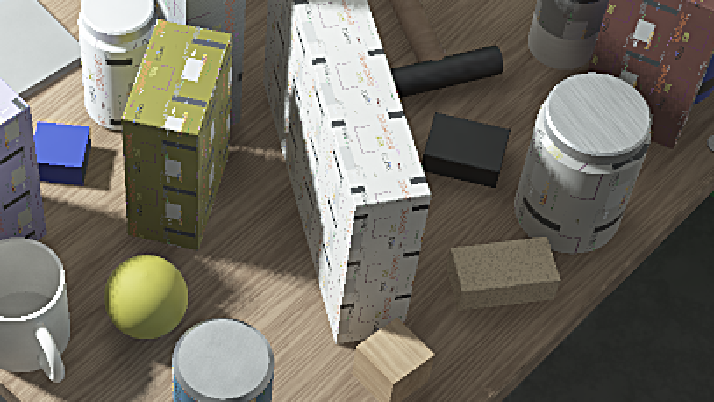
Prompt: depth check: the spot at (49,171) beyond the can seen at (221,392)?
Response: yes

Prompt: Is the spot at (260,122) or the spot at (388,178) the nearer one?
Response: the spot at (388,178)

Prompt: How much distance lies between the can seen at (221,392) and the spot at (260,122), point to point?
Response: around 35 cm

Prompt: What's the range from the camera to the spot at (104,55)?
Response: around 138 cm

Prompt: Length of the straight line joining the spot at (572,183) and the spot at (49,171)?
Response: around 43 cm

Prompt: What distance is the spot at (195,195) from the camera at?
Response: around 133 cm

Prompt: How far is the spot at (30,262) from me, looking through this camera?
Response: around 132 cm

